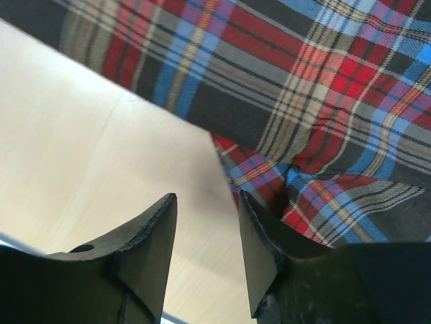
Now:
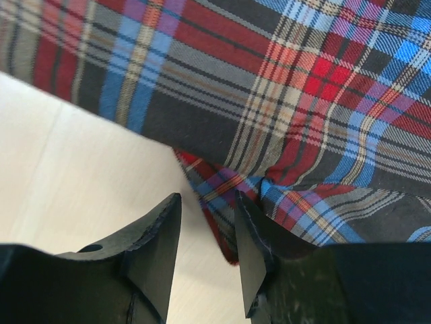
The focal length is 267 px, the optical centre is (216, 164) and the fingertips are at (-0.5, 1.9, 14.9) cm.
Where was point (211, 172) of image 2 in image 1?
[243, 158]
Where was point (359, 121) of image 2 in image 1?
[382, 118]
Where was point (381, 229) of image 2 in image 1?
[401, 223]
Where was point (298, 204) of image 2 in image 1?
[321, 195]
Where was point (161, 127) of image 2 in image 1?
[204, 114]
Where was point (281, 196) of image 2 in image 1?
[305, 185]
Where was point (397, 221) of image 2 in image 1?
[417, 217]
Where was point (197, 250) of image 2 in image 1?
[220, 236]
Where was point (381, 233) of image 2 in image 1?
[400, 228]
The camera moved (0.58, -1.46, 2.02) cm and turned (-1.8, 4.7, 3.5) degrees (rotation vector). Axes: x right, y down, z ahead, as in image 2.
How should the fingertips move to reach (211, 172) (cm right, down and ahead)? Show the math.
In image 1: (243, 158)
Lens distortion: small
Without the rotation = (243, 158) rotated by (1.8, -4.7, -3.5) degrees = (220, 149)
Disparity in y = 149 − 172 = -23 px
Pixels from centre = 149 − 164 = -15 px
Depth = (focal length × move down − pixels from centre × move ahead) / disparity = (267 × (-1.46) − (-15) × 2.02) / (-23) = (-389.82 − (-30.3)) / (-23) = -359.52 / (-23) = 15.6 cm
Right of the camera = (x − centre x) × depth / focal length = (211 − 216) × 15.6 / 267 = -0.3 cm
Down from the camera = (y − centre y) × depth / focal length = (172 − 164) × 15.6 / 267 = 0.5 cm
From the fingertips = (right, down, depth) − fingertips = (-0.3, 0.5, 15.6) − (-0.5, 1.9, 14.9) = (0.2, -1.4, 0.7) cm
Would the fingertips close on that exact spot? no
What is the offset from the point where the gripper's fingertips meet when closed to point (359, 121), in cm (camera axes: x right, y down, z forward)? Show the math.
In image 1: (382, 118)
Lens distortion: small
Without the rotation = (382, 118) rotated by (1.8, -4.7, -3.5) degrees = (351, 103)
Disparity in y = 103 − 121 = -18 px
Pixels from centre = 103 − 164 = -61 px
Depth = (focal length × move down − pixels from centre × move ahead) / disparity = (267 × (-1.46) − (-61) × 2.02) / (-18) = (-389.82 − (-123.22)) / (-18) = -266.6 / (-18) = 14.8 cm
Right of the camera = (x − centre x) × depth / focal length = (359 − 216) × 14.8 / 267 = 7.9 cm
Down from the camera = (y − centre y) × depth / focal length = (121 − 164) × 14.8 / 267 = -2.4 cm
From the fingertips = (right, down, depth) − fingertips = (7.9, -2.4, 14.8) − (-0.5, 1.9, 14.9) = (8.4, -4.3, -0.1) cm
Would the fingertips close on that exact spot? no
